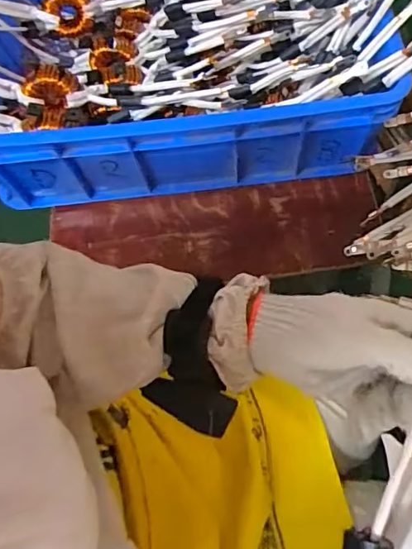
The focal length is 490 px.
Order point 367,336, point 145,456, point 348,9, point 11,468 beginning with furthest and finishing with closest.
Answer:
1. point 348,9
2. point 145,456
3. point 367,336
4. point 11,468

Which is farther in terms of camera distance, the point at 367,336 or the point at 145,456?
the point at 145,456

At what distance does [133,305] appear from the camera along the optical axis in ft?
1.263

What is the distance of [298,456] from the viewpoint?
23.49 inches

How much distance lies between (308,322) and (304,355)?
0.87 inches

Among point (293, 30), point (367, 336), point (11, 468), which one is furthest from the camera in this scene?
point (293, 30)

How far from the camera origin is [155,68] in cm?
74.9

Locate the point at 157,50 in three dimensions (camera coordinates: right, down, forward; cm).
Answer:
(-7.9, -36.2, 75.6)

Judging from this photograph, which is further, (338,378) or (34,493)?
(338,378)

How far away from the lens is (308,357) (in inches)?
13.20

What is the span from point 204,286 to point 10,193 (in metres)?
0.514

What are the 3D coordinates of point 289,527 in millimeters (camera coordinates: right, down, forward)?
(90, 255, 558)

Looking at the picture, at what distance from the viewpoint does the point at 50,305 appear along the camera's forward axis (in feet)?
1.307

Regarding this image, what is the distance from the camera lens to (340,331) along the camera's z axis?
0.324m

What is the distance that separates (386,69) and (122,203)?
443mm

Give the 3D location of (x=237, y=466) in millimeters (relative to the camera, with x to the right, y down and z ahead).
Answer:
(35, 195, 558)

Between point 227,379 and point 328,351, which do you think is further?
point 227,379

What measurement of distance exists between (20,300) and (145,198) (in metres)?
0.434

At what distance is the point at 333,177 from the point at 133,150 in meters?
0.325

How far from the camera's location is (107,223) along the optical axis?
30.91 inches

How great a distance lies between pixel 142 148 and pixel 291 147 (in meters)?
0.220

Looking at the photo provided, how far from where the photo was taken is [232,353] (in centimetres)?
35.3

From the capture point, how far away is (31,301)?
0.378 metres
